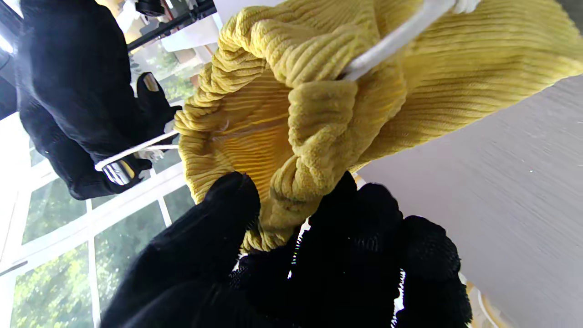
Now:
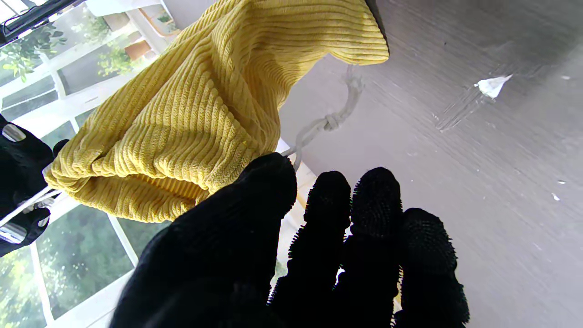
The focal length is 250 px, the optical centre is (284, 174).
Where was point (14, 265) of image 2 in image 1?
[71, 264]
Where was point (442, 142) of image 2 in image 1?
out of view
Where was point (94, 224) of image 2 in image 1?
[150, 229]
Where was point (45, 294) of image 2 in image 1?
[97, 295]
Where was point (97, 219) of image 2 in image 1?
[154, 224]
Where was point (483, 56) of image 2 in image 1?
out of view
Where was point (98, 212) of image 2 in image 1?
[155, 217]
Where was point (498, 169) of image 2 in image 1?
out of view
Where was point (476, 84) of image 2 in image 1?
out of view
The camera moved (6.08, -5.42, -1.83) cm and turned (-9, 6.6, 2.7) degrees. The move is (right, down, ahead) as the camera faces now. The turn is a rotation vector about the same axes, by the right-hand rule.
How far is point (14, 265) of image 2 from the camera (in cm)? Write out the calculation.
In image 1: (71, 264)
Lens distortion: too large to triangulate
Depth ≈ 47.2 cm
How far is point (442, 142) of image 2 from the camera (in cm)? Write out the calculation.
In image 1: out of view, so can't triangulate
Depth ≈ 20.0 cm
